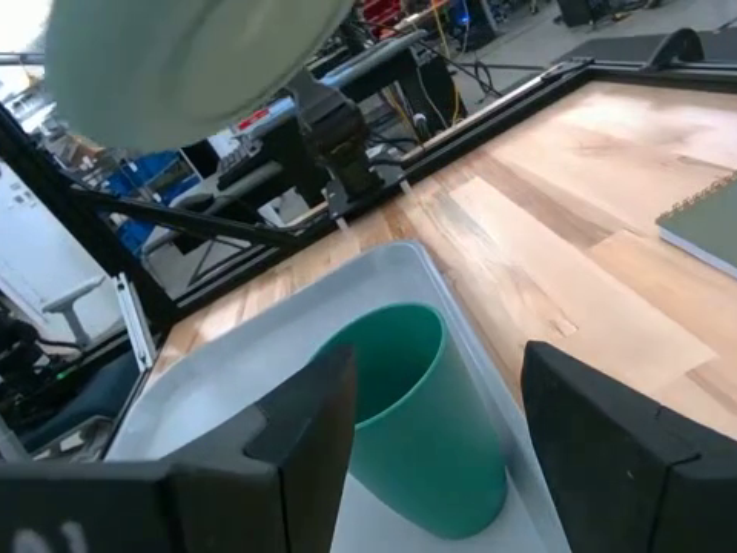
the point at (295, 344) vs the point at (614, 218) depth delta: 12.0 centimeters
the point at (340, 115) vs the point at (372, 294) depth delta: 16.0 centimeters
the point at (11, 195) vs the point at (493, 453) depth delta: 343.6 centimeters
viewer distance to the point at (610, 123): 55.9 centimeters
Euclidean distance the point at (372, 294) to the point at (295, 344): 9.7 centimeters
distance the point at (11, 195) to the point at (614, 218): 434.5 centimeters
